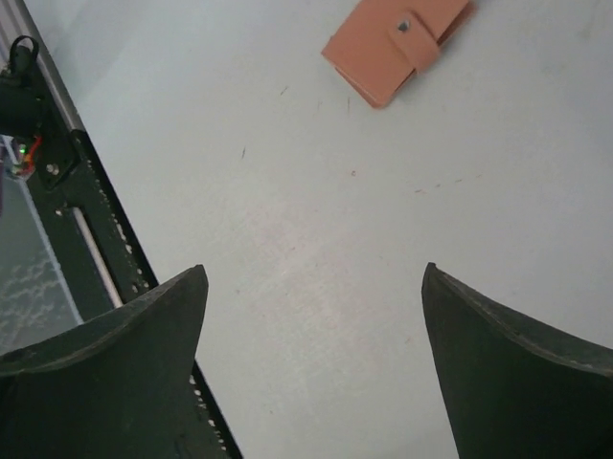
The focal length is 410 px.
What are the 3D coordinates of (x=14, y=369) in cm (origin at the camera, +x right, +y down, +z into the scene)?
(-4.2, 2.0, 6.0)

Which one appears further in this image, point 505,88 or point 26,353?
point 505,88

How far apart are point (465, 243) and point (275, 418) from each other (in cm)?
23.7

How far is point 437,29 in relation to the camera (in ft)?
0.965

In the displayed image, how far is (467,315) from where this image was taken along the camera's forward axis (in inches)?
4.12

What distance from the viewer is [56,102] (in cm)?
52.2

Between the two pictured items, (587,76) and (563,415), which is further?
(587,76)

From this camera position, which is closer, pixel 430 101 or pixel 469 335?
pixel 469 335

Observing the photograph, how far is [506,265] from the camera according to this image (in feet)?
0.963

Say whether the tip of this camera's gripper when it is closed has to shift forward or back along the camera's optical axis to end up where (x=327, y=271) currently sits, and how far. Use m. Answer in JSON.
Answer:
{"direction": "forward", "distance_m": 0.211}

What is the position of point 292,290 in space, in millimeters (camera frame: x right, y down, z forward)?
(-12, 55, 377)

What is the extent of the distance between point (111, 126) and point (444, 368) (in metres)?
0.483

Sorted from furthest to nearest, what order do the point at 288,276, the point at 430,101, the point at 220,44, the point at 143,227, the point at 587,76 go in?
the point at 143,227 > the point at 220,44 > the point at 288,276 > the point at 430,101 > the point at 587,76

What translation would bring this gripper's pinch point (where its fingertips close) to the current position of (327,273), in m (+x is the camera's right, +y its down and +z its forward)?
(0.015, 0.022, 0.211)

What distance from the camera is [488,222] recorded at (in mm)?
299

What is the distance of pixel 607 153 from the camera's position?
26.5cm

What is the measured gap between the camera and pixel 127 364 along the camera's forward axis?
8.8 cm

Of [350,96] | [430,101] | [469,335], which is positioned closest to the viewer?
[469,335]

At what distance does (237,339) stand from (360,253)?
155 millimetres

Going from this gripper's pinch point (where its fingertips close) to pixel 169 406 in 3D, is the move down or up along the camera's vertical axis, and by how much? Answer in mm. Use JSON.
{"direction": "down", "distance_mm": 31}

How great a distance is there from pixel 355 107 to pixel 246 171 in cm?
12.2

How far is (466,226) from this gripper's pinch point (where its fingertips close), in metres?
0.197

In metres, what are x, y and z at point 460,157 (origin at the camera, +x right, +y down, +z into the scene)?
(0.116, -0.055, 0.308)

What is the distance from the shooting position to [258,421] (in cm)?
39.5

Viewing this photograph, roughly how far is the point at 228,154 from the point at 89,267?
238mm

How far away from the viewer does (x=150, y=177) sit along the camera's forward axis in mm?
459

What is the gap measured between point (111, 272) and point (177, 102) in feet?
0.695
